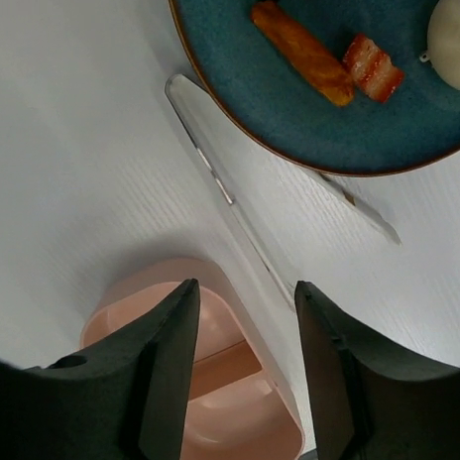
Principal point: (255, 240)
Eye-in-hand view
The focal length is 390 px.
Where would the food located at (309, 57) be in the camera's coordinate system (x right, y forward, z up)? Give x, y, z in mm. (27, 188, 89)
